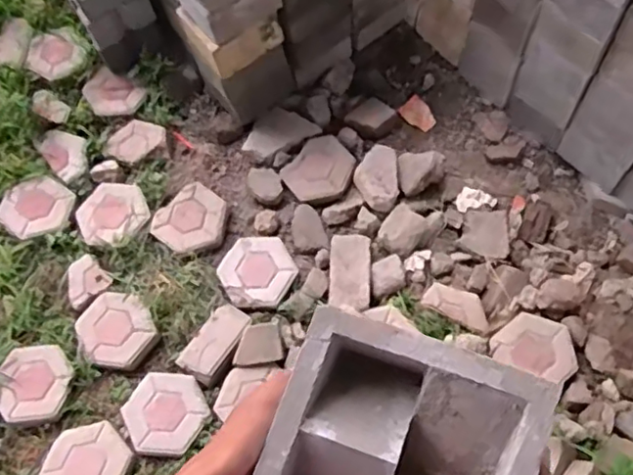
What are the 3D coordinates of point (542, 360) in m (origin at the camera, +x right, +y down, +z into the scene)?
(0.585, 0.323, 1.507)

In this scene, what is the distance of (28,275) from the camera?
1663 millimetres

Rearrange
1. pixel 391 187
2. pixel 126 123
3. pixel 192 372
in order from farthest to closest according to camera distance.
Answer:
pixel 126 123
pixel 391 187
pixel 192 372

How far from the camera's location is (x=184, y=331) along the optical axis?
5.230ft

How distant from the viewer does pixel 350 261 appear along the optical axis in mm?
1652

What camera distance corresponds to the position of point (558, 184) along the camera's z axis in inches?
69.99

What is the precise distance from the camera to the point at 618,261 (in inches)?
64.34

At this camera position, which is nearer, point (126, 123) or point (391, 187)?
point (391, 187)

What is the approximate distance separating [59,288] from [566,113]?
58.20 inches

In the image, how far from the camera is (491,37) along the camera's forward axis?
177.2 centimetres

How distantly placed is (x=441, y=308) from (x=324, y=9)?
34.71 inches

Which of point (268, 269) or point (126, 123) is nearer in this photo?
point (268, 269)

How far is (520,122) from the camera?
185.8 cm

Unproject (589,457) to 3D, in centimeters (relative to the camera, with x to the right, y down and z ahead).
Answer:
(66.2, 53.7, 139.0)

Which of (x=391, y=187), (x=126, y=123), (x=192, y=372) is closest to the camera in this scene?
(x=192, y=372)

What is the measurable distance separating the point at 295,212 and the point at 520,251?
0.648m

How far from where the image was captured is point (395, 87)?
1887 mm

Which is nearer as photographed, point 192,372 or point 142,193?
point 192,372

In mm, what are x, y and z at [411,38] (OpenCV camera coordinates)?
(307, -626, 1985)

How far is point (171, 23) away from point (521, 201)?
3.793ft

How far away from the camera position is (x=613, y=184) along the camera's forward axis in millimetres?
1618

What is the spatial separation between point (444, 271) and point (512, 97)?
22.96 inches

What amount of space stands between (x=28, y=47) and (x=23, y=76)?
0.119m
